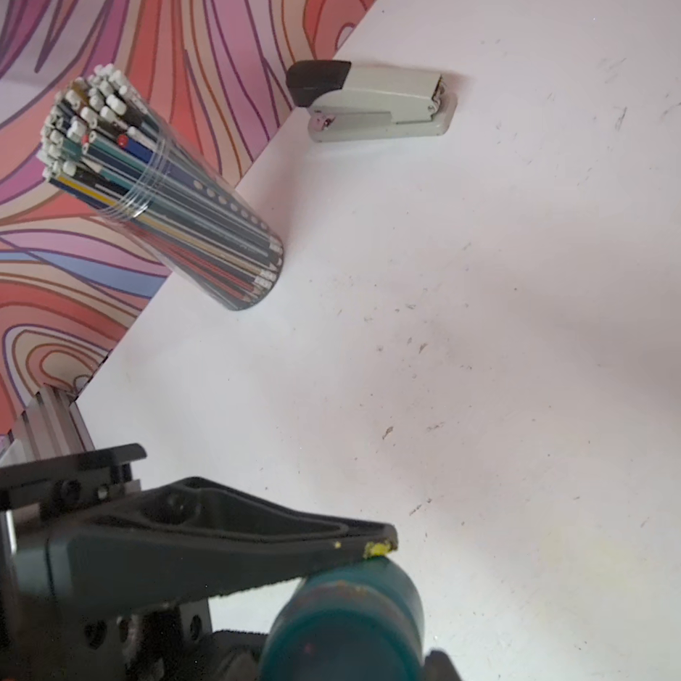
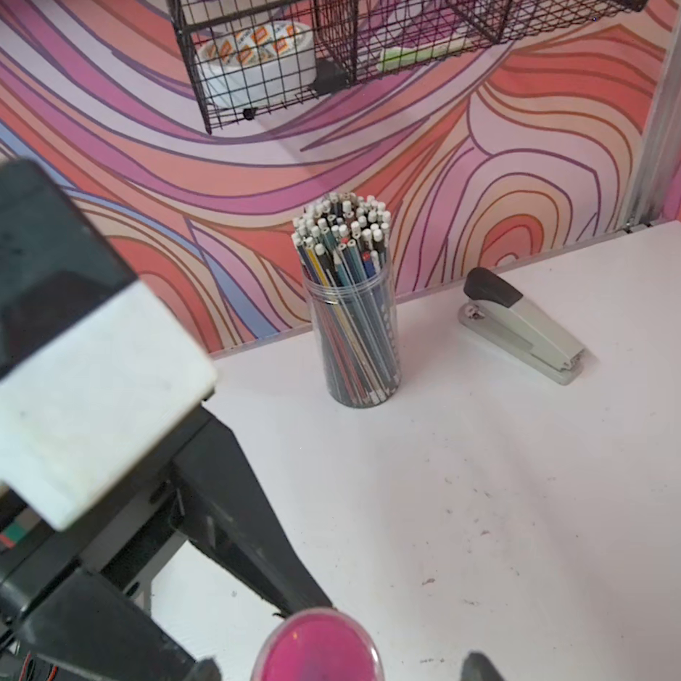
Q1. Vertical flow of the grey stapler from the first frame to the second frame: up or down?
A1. down

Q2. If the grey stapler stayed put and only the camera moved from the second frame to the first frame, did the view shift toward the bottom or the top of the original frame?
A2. the bottom

